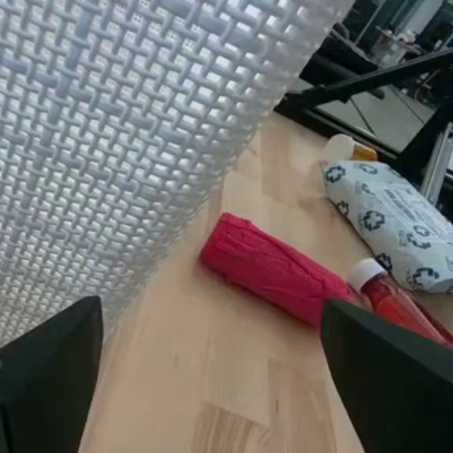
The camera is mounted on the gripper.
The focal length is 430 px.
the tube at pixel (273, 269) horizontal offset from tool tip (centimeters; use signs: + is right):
6.0
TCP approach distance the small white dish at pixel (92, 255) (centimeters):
not visible
